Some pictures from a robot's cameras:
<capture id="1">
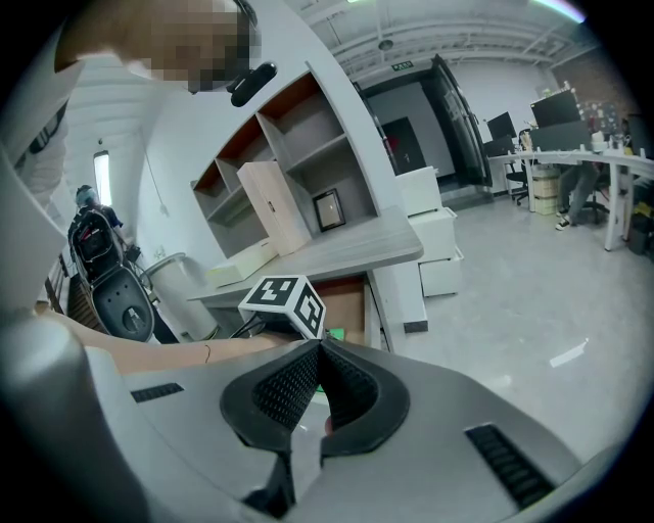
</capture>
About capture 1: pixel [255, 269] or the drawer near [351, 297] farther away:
Pixel [255, 269]
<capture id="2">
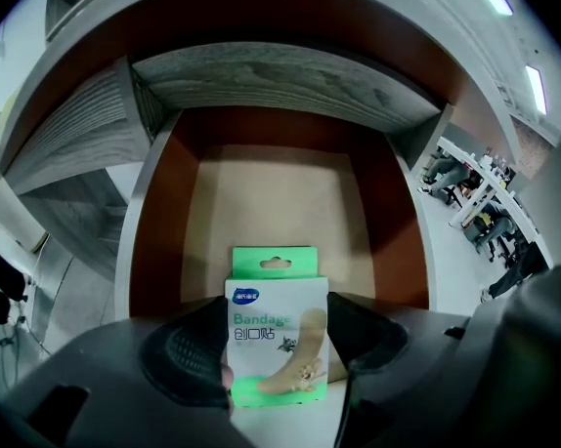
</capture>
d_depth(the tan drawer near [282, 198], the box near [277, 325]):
57 millimeters
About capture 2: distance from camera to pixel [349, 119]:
103 millimeters
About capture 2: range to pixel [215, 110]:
109 millimeters
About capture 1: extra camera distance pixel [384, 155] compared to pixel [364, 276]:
171 millimeters
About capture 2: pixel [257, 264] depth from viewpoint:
109 millimeters
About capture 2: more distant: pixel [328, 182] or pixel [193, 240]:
Pixel [328, 182]
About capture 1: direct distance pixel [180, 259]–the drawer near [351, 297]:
1795 millimeters
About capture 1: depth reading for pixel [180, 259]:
1253 millimeters
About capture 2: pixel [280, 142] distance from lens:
156 millimeters
